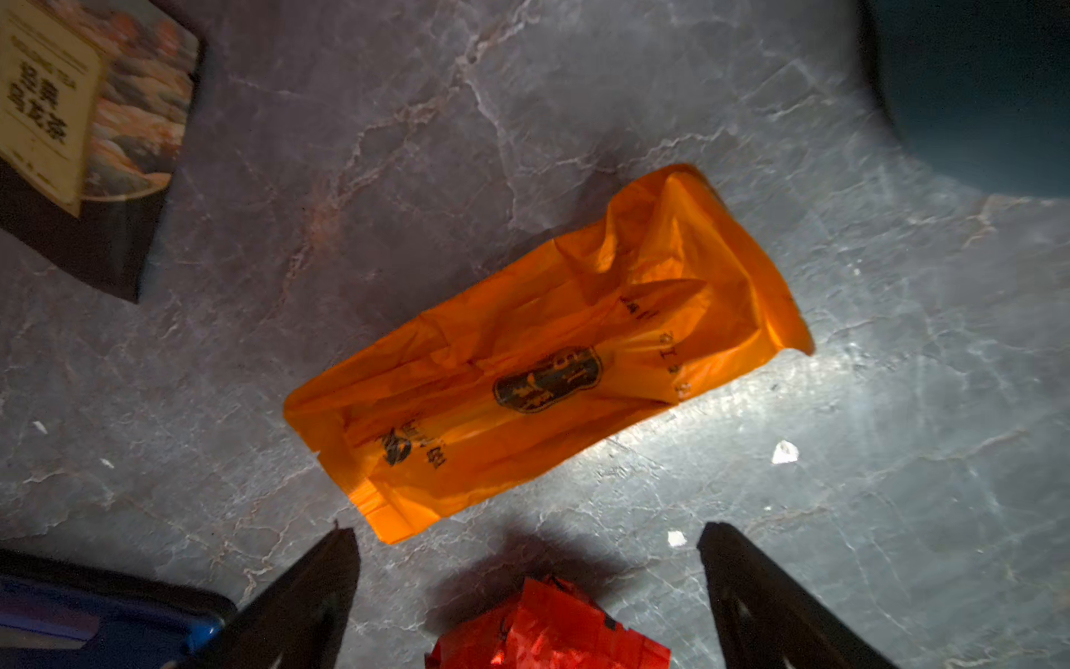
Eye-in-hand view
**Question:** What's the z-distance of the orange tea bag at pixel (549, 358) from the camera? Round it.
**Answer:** 10 centimetres

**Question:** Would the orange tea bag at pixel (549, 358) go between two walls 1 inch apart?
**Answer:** No

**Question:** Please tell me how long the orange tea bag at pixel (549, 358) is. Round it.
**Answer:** 13 centimetres

